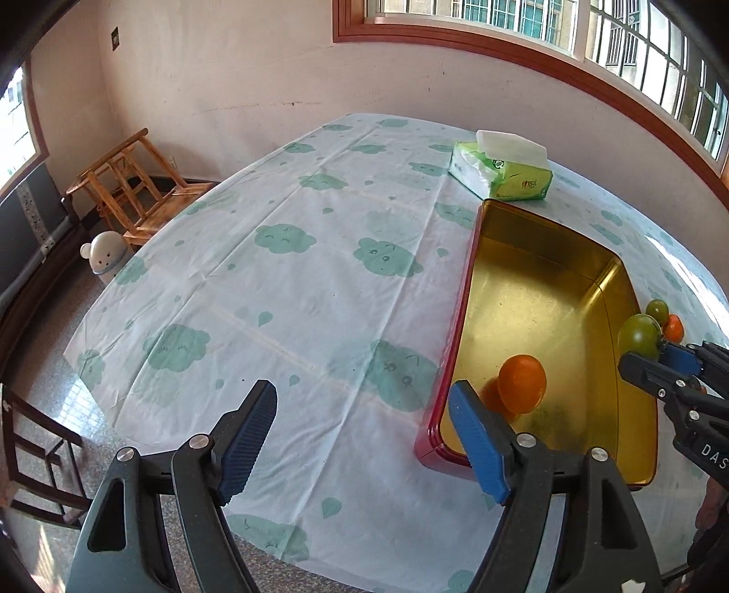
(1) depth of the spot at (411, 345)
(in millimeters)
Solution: The spot at (411, 345) sits 200 millimetres from the camera.
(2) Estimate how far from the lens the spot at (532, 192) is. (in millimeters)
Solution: The z-distance from the camera to the spot at (532, 192) is 320 millimetres.
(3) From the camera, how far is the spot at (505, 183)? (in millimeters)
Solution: Relative to the camera, the spot at (505, 183) sits at a depth of 302 millimetres.
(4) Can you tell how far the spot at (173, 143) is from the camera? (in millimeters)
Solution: The scene depth at the spot at (173, 143) is 1252 millimetres.
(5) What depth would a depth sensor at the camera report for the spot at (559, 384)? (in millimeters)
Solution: The camera sees the spot at (559, 384) at a depth of 177 millimetres.
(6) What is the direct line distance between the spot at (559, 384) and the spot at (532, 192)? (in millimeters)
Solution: The distance from the spot at (559, 384) to the spot at (532, 192) is 280 millimetres.
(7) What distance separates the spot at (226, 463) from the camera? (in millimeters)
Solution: The estimated depth of the spot at (226, 463) from the camera is 64 millimetres.
